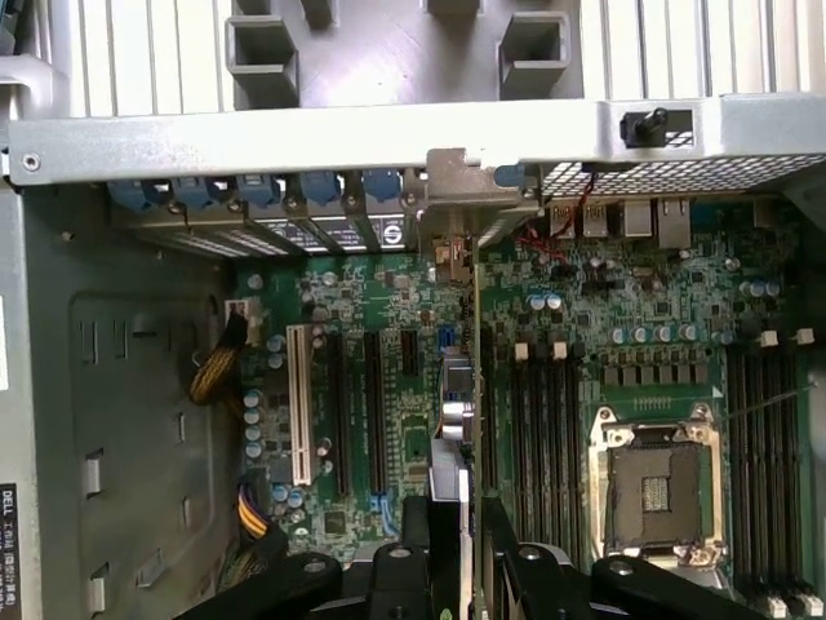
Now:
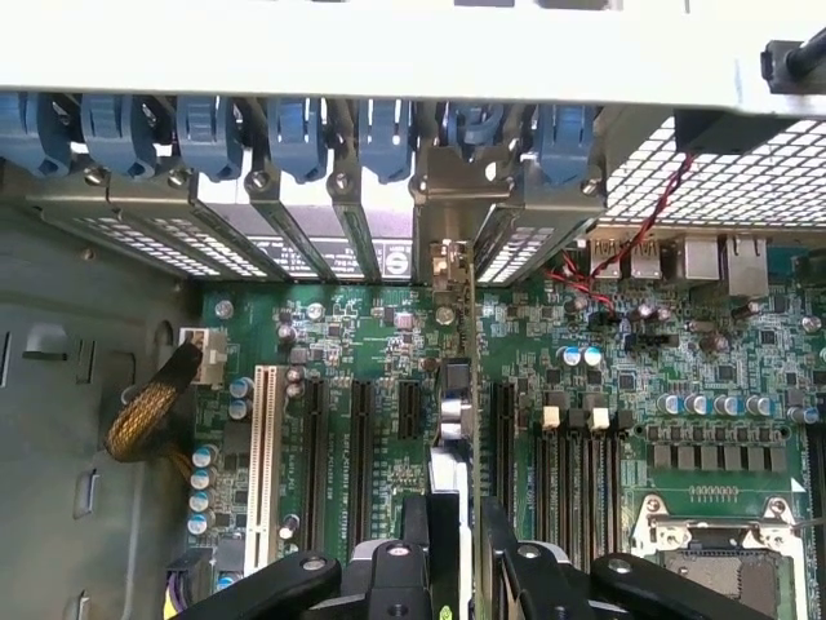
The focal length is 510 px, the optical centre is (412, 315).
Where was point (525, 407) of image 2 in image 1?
[503, 344]
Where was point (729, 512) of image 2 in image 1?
[664, 415]
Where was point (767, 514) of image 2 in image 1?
[693, 415]
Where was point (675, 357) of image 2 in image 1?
[622, 297]
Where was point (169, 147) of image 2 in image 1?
[226, 183]
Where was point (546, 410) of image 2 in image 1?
[517, 346]
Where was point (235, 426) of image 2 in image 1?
[274, 374]
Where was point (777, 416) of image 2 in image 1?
[703, 339]
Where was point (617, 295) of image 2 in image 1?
[574, 249]
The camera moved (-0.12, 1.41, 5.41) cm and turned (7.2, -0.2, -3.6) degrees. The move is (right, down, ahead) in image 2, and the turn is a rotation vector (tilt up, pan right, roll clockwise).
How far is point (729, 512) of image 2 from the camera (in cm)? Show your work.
Same point in image 1: (664, 415)
Lens distortion: small
Without the rotation = (664, 415) rotated by (-7.2, 0.2, 3.6) degrees = (666, 500)
Parallax in x = 666 - 729 = -63 px
Pixels from centre = 666 - 412 = 254 px
Depth = (focal length * move right - pixels from centre * move ahead) / parallax = (510 * (-0.12) - 254 * 5.41) / (-63) = (-61.2 - 1374.14) / (-63) = -1435.34 / (-63) = 22.8 cm
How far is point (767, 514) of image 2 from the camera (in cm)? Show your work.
Same point in image 1: (693, 415)
Lens distortion: small
Without the rotation = (693, 415) rotated by (-7.2, 0.2, 3.6) degrees = (696, 502)
Parallax in x = 696 - 767 = -71 px
Pixels from centre = 696 - 412 = 284 px
Depth = (focal length * move right - pixels from centre * move ahead) / parallax = (510 * (-0.12) - 284 * 5.41) / (-71) = (-61.2 - 1536.44) / (-71) = -1597.64 / (-71) = 22.5 cm
